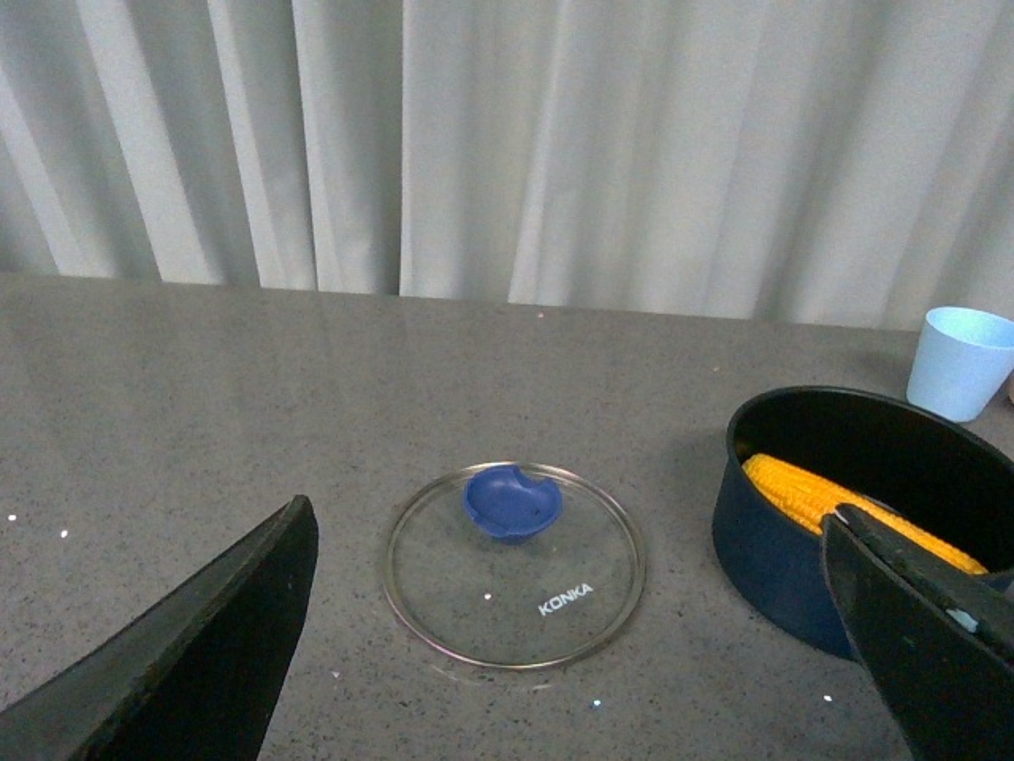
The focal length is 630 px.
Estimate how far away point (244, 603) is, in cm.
7.7
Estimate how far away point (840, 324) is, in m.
0.721
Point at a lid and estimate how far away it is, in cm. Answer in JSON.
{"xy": [526, 590], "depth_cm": 38.8}
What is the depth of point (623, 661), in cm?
34.8
